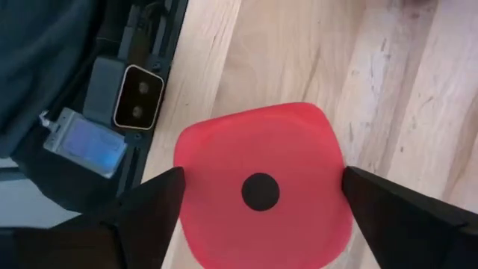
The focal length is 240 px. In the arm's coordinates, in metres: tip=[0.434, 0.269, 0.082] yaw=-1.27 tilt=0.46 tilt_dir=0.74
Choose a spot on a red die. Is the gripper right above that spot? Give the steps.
Red die: pixel (260, 192)
Where the gripper would land: (265, 178)
Gap right in the image ≈ -0.002 m
Gap up in the image ≈ -0.007 m
Image right, in the arm's axes = (cos(yaw), sin(yaw)) = (cos(-1.27), sin(-1.27)) = (0.296, -0.955)
Image up, in the arm's axes = (-sin(yaw), cos(yaw)) = (0.955, 0.296)
Move = gap right × image right + gap up × image up = -0.002 × (0.296, -0.955) + (-0.007) × (0.955, 0.296) = (-0.007, 0.000) m
New position = tip + move = (0.434, 0.269) + (-0.007, 0.000) = (0.427, 0.269) m
Length of the move = √((-0.007)² + 0.000²) = 0.007 m
Lined up (within 0.02 m)? 0.007 < 0.02, so yes
